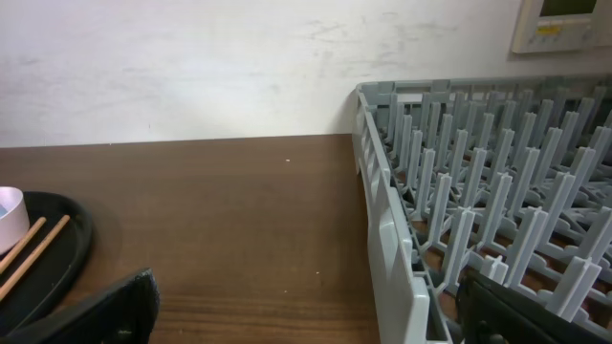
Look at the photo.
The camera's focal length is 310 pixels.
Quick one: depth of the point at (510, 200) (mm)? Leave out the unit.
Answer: 364
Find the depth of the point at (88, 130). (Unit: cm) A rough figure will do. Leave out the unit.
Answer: 63
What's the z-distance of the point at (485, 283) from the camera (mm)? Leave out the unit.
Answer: 81
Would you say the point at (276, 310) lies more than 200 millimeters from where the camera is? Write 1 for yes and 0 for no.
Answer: 1
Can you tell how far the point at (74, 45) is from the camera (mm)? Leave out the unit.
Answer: 553
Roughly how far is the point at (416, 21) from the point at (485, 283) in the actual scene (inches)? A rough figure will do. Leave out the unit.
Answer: 21
